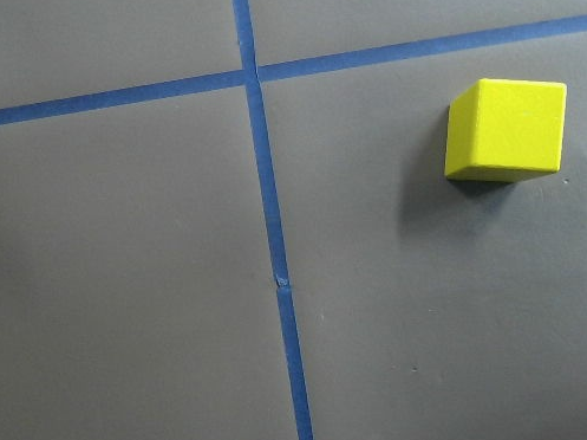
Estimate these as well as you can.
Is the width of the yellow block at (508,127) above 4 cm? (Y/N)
Y
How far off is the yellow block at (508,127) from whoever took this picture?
around 298 mm
